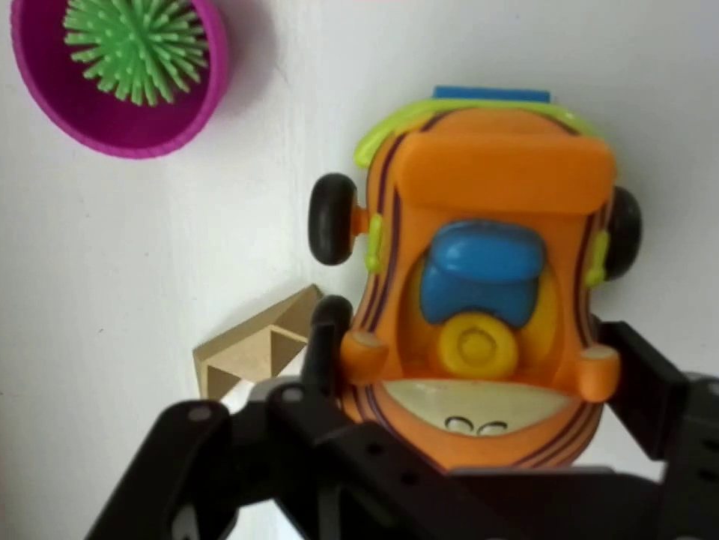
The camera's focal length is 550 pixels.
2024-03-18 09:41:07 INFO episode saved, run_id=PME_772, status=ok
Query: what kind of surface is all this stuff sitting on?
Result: a plain white surface
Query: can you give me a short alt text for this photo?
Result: robot gripper around an orange toy car
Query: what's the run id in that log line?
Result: the run id is PME_772.
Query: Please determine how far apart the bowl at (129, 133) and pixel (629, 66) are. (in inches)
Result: Approximately 6.2 in.
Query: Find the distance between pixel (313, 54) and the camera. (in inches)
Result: Approximately 7.1 in.
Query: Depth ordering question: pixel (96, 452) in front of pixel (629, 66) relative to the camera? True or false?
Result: False.
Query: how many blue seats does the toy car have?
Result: just one
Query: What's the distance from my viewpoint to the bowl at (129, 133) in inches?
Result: Approximately 6.6 in.
